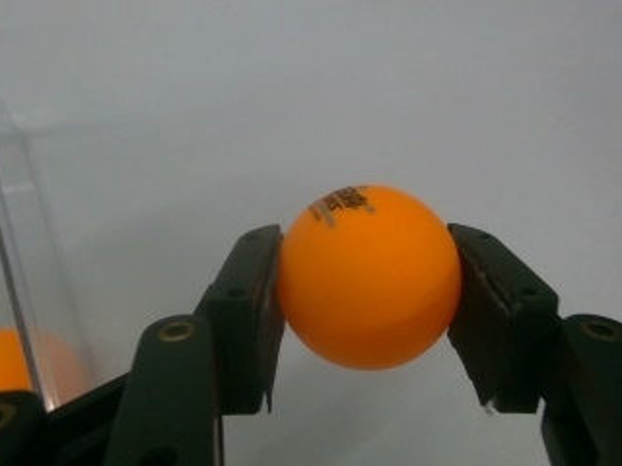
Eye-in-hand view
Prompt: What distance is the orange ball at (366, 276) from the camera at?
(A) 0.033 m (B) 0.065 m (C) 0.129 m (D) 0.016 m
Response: (B) 0.065 m

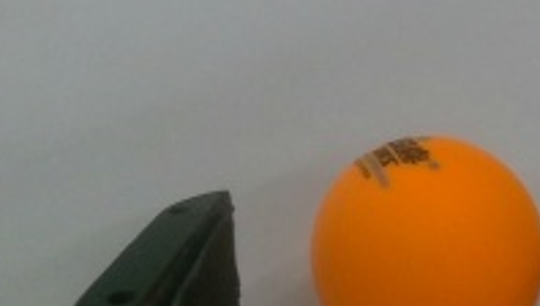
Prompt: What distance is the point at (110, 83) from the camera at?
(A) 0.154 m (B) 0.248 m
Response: (A) 0.154 m

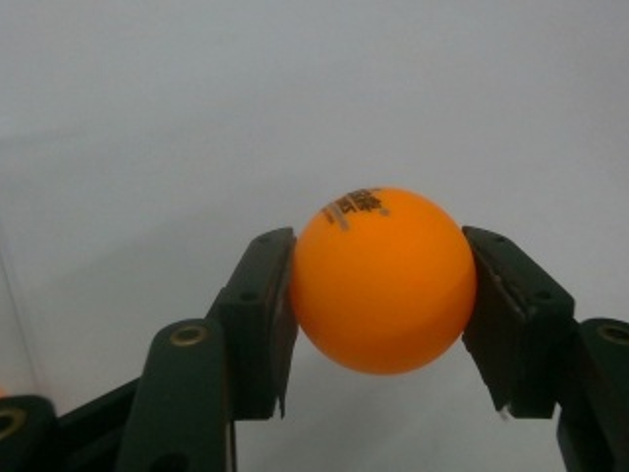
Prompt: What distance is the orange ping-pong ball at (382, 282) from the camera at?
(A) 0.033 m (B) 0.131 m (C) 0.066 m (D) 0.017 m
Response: (C) 0.066 m

